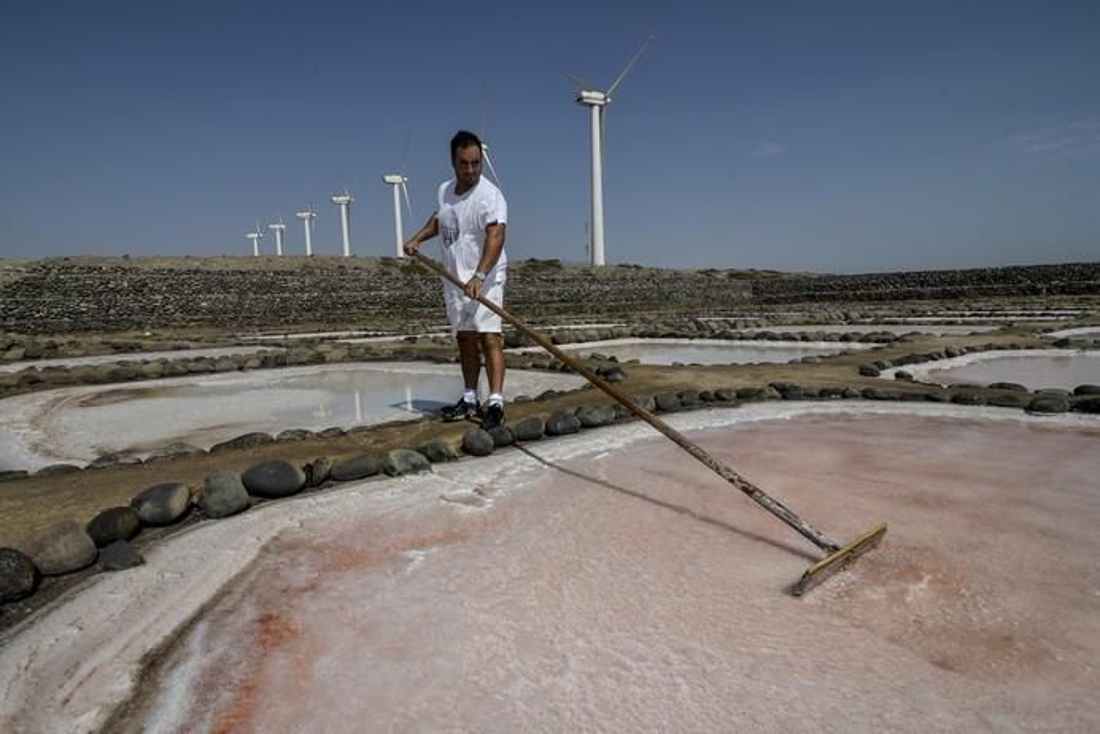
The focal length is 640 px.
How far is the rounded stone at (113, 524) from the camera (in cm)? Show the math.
Edge pixels: (86, 532), (139, 517)
Real size ≈ 20.0 cm
Size in pixels = √((139 - 86)² + (532 - 517)²) = 55 px
Depth = focal length × real size / size in pixels = 640 × 20.0 / 55 = 232.7 cm
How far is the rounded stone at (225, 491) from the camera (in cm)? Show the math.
Edge pixels: (199, 500), (251, 500)
Real size ≈ 21.3 cm
Size in pixels = 251 - 199 = 52 px
Depth = focal length × real size / size in pixels = 640 × 21.3 / 52 = 262.2 cm
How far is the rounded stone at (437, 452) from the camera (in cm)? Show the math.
Edge pixels: (418, 451), (454, 446)
Real size ≈ 19.1 cm
Size in pixels = √((454 - 418)² + (451 - 446)²) = 36 px
Depth = focal length × real size / size in pixels = 640 × 19.1 / 36 = 339.6 cm
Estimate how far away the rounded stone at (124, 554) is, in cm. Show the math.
Edge pixels: (99, 565), (141, 553)
Real size ≈ 15.1 cm
Size in pixels = √((141 - 99)² + (565 - 553)²) = 44 px
Depth = focal length × real size / size in pixels = 640 × 15.1 / 44 = 219.6 cm
